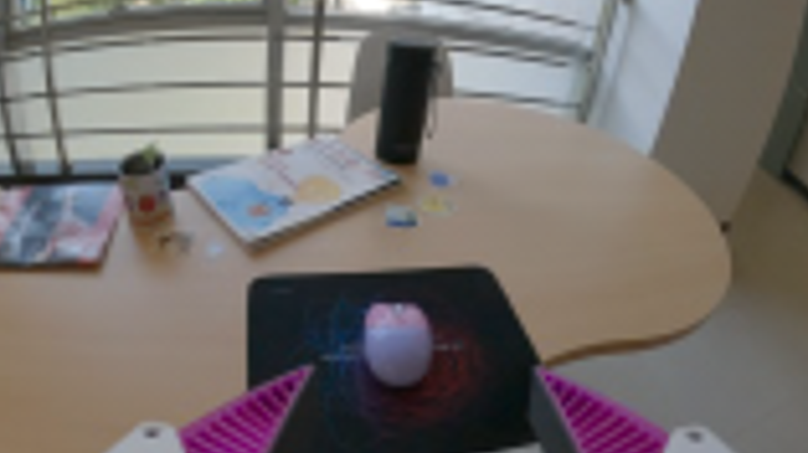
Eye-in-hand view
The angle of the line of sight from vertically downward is 54 degrees.
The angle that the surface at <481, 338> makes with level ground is 1 degree.
